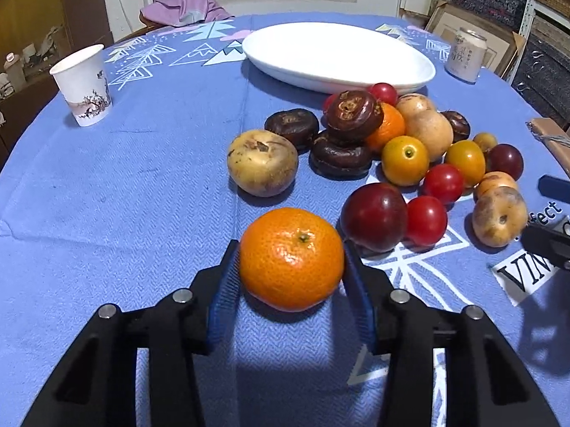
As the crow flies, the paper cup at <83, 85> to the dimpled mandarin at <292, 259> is 0.286 m.
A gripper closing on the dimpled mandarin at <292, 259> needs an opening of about 0.044 m.
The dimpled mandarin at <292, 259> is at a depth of 0.095 m.
